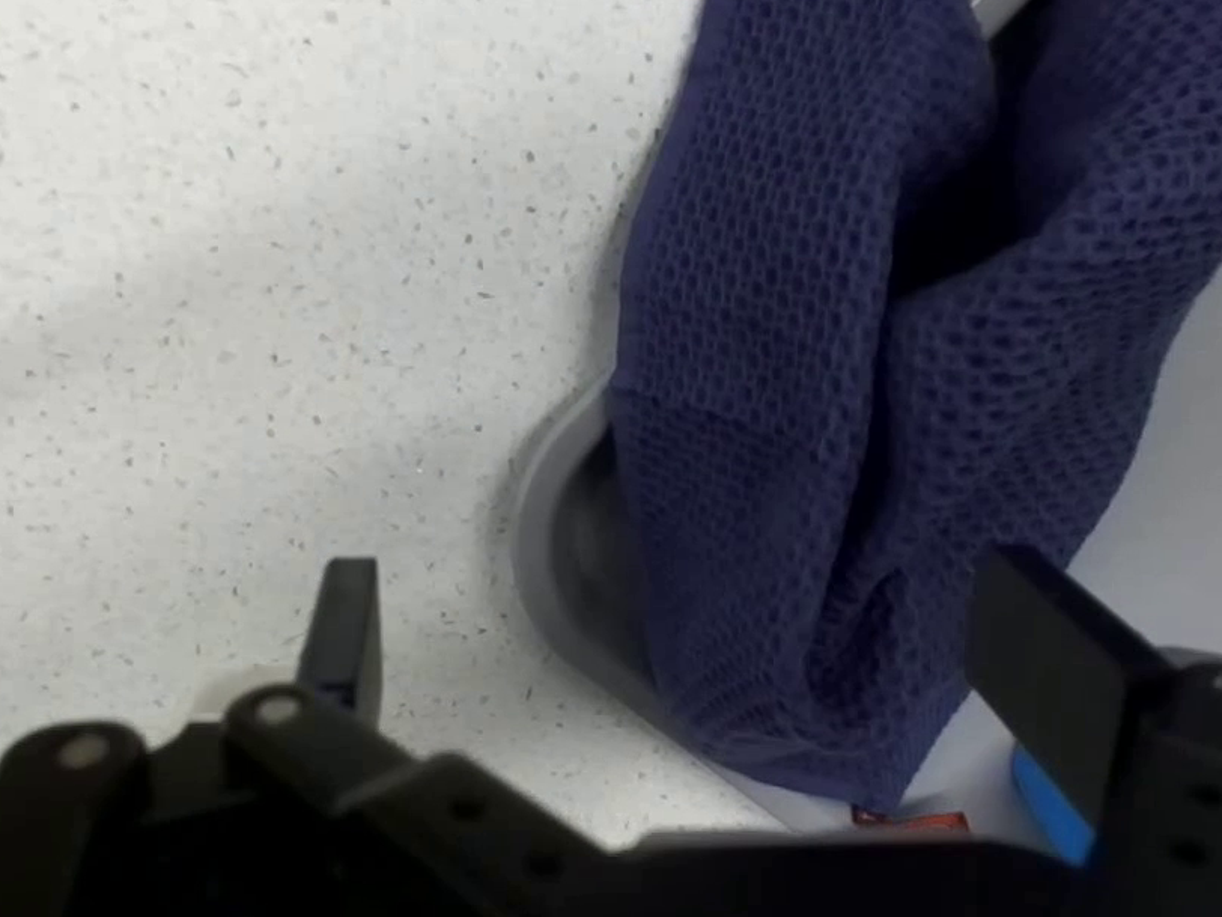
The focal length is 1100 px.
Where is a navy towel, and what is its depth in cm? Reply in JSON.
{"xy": [944, 222], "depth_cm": 25.4}
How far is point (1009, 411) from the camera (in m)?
0.226
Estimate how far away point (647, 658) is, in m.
0.337
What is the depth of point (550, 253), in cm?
29.7
